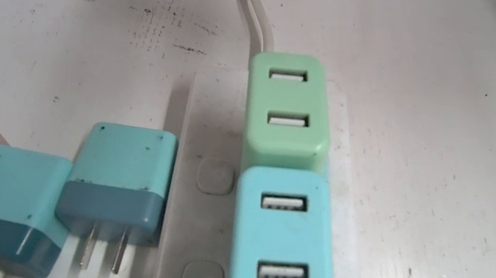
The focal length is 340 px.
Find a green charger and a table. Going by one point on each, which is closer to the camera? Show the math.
Green charger: at (285, 109), depth ≈ 10.7 cm
Table: at (463, 257), depth ≈ 17.1 cm
Depths: 10.7 < 17.1
Closer: green charger
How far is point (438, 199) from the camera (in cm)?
18.4
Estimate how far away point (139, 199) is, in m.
0.141
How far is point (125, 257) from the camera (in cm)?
15.7
